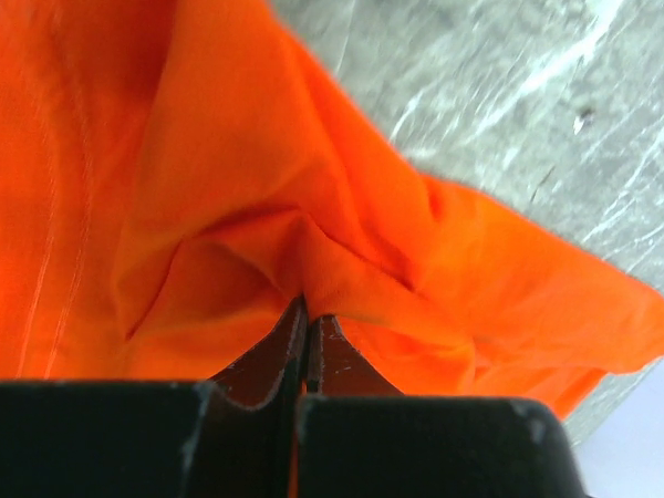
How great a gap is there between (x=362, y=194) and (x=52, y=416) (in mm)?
136

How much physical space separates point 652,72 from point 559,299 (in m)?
0.151

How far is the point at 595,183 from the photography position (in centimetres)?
25.8

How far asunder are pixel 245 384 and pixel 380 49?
0.116m

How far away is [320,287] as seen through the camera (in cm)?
14.8

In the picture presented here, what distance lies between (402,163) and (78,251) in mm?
112

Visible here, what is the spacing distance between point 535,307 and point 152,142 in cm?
26.7

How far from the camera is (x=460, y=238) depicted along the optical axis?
0.662ft

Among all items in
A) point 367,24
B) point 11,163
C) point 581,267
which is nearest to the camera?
point 11,163

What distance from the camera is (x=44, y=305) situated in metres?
0.131

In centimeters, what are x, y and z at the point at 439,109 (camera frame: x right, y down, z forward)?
(4.2, -5.4, 16.9)

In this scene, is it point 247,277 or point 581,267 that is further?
point 581,267

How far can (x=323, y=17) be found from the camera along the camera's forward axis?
12.8 centimetres

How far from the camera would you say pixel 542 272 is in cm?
27.5

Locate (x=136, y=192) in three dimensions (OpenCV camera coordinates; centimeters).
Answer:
(-5.5, -1.6, 12.2)

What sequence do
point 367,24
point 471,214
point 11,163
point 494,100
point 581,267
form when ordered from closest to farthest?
point 11,163 < point 367,24 < point 494,100 < point 471,214 < point 581,267

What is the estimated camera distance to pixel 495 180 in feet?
0.688

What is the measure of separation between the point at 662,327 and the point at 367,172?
414 millimetres

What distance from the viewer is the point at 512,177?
21.5 cm

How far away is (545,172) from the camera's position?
22.7 centimetres

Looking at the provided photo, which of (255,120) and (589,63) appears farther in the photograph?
(589,63)

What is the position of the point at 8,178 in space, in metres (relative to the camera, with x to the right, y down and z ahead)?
(-0.082, -0.018, 0.108)

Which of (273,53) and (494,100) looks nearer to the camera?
(273,53)
